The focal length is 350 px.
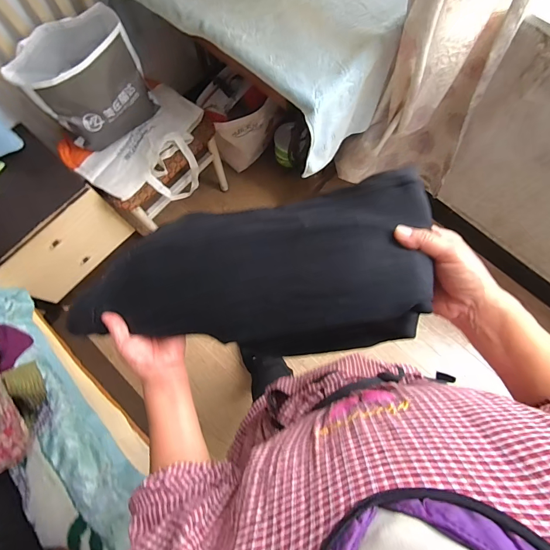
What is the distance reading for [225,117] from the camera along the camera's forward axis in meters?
1.246

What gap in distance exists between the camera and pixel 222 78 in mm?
1262

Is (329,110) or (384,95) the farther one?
(384,95)

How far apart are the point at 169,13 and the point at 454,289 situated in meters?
0.929

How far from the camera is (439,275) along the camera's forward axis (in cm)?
34.7

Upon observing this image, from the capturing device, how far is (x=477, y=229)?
131.0 centimetres

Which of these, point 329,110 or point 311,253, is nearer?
point 311,253

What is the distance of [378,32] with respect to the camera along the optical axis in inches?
30.34

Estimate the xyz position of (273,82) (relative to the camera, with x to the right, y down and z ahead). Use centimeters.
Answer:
(-0.3, -42.6, 76.3)

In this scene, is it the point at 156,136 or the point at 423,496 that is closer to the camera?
the point at 423,496

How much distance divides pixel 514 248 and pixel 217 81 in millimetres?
1247

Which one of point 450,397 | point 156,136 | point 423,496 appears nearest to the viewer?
point 423,496

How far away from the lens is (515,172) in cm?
102.1

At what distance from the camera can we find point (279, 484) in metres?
0.270

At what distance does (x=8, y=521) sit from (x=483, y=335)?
3.308 ft

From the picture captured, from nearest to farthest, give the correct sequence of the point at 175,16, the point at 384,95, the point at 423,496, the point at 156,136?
the point at 423,496 → the point at 175,16 → the point at 384,95 → the point at 156,136

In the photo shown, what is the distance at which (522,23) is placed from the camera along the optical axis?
74.4 centimetres

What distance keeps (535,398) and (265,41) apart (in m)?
0.834

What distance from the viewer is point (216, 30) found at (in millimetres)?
795

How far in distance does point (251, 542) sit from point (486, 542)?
5.76 inches

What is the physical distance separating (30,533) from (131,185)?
0.906 metres

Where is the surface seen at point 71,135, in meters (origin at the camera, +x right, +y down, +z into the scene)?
(-0.631, -0.432, 1.069)

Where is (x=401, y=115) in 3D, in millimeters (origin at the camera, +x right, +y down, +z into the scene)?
(358, -450, 975)
